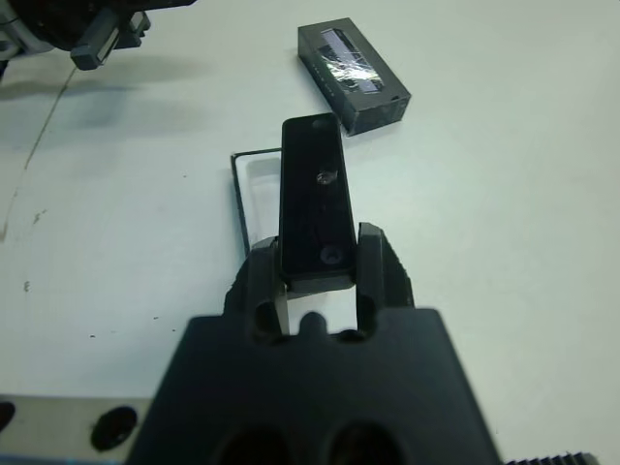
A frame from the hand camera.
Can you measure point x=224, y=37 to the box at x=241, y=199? Approx. 0.206 m
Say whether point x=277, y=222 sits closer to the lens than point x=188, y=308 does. No
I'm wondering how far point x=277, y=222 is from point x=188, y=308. Approx. 0.081 m
